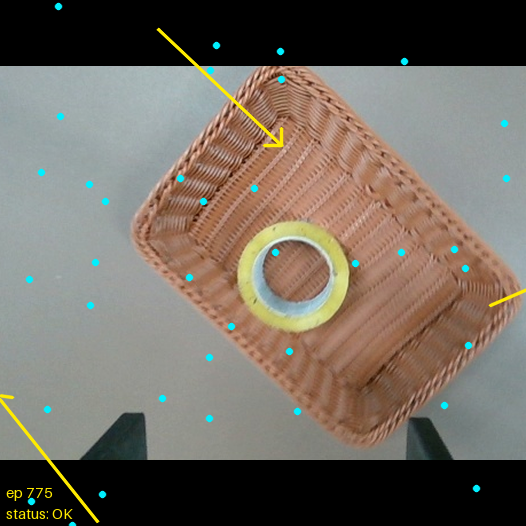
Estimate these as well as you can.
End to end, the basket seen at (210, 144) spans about 0.345 metres.
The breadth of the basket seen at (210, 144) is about 0.246 metres.
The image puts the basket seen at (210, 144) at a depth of 0.429 metres.
